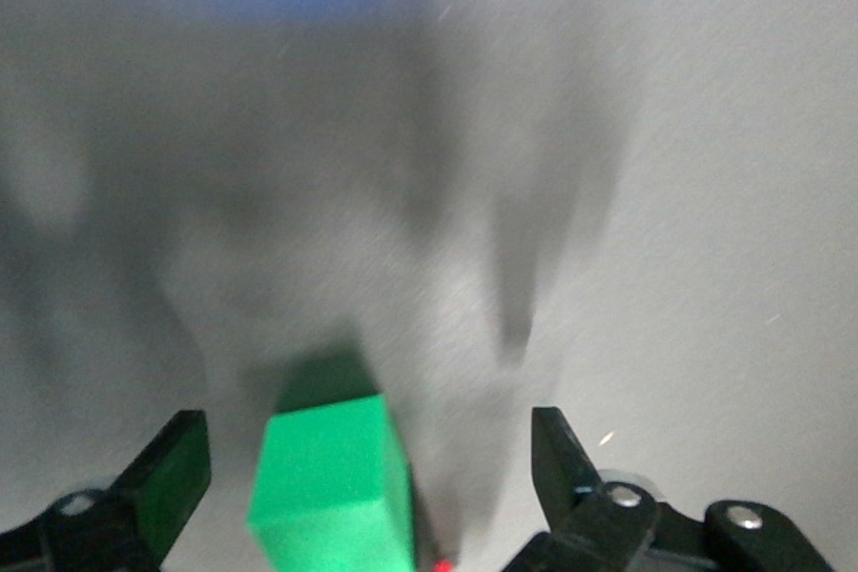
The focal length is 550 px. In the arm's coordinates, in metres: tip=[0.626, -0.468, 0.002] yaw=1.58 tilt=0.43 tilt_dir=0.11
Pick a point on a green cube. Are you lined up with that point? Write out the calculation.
Green cube: at (331, 507)
Where the gripper would land: (371, 444)
Offset right in the picture ≈ -0.009 m
Offset up in the picture ≈ 0.016 m, after correcting for the viewing angle (in raw pixels, the point is below the landing spot)
Picture right, in the arm's axes = (cos(yaw), sin(yaw)) = (cos(1.58), sin(1.58)) = (-0.009, 1.000)
Picture up, in the arm's axes = (-sin(yaw), cos(yaw)) = (-1.000, -0.009)
Move = offset right × picture right + offset up × picture up = -0.009 × (-0.009, 1.000) + 0.016 × (-1.000, -0.009) = (-0.016, -0.009) m
Goal = tip + move = (0.626, -0.468) + (-0.016, -0.009) = (0.610, -0.477) m
Length of the move = √((-0.016)² + (-0.009)²) = 0.018 m
Lined up (within 0.02 m)? 0.018 < 0.02, so yes
